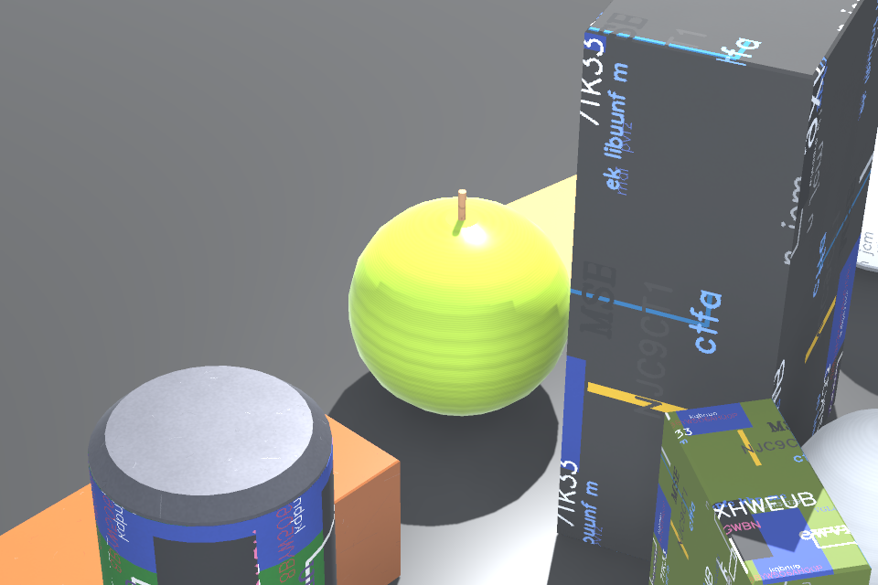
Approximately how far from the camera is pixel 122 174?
765 millimetres

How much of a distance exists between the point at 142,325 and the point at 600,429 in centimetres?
19.4

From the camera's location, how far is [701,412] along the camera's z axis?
19.67 inches

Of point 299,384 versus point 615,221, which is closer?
point 615,221

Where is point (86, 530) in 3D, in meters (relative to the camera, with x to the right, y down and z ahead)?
(-0.096, 0.065, 0.525)

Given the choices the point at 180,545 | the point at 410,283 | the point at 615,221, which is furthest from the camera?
the point at 410,283

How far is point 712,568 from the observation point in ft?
1.564

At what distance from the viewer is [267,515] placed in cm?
40.5

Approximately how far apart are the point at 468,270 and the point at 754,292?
0.373 ft

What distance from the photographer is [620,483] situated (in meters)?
0.570

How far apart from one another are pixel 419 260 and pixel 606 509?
9.7 centimetres

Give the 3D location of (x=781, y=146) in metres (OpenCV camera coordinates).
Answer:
(0.086, -0.037, 0.488)

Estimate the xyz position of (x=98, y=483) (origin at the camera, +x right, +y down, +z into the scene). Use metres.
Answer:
(-0.072, 0.041, 0.411)

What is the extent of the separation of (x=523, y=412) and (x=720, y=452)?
0.161m

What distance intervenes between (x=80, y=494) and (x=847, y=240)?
0.239 meters

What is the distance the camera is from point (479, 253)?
603mm

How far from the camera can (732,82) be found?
48.4cm

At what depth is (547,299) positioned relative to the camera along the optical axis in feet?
1.999

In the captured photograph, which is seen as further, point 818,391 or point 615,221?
point 818,391

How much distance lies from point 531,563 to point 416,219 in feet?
0.380

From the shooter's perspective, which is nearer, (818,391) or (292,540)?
(292,540)

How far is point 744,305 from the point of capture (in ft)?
1.700

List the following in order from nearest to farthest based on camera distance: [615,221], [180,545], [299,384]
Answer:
1. [180,545]
2. [615,221]
3. [299,384]
